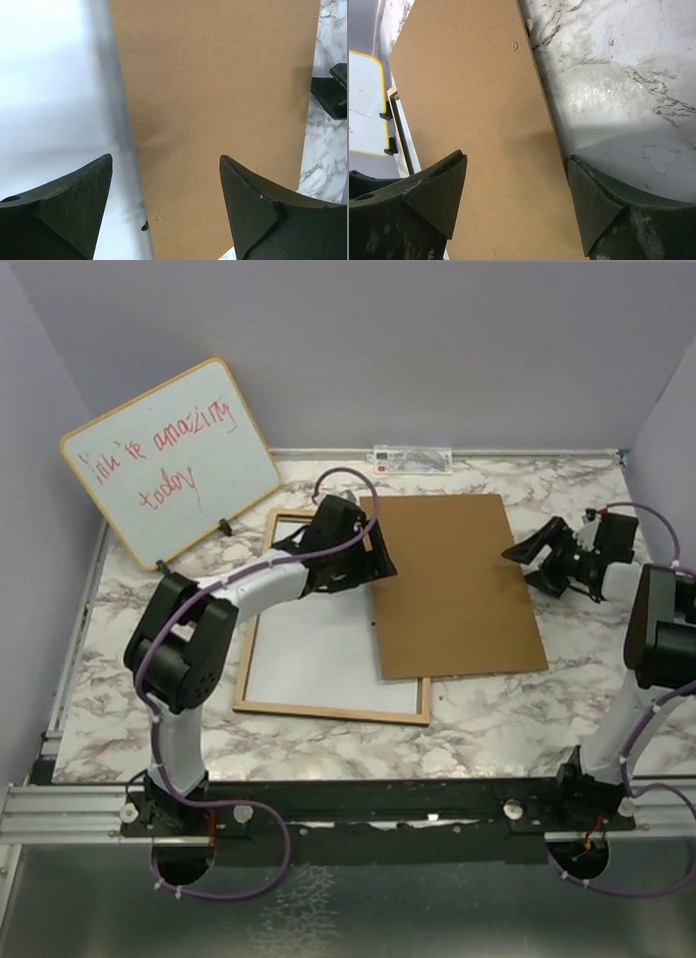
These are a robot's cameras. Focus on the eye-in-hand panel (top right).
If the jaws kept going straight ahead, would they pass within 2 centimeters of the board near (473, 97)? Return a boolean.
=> False
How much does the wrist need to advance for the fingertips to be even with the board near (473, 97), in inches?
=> Roughly 3.0 inches
